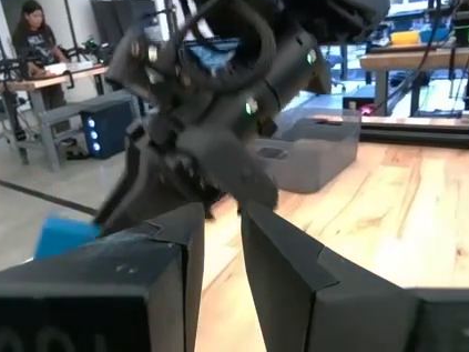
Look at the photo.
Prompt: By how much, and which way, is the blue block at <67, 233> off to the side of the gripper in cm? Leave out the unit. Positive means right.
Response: -9.0

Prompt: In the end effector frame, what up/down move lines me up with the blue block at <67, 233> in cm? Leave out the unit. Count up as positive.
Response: -7.3

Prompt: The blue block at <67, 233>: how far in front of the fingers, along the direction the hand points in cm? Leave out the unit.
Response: 10.7

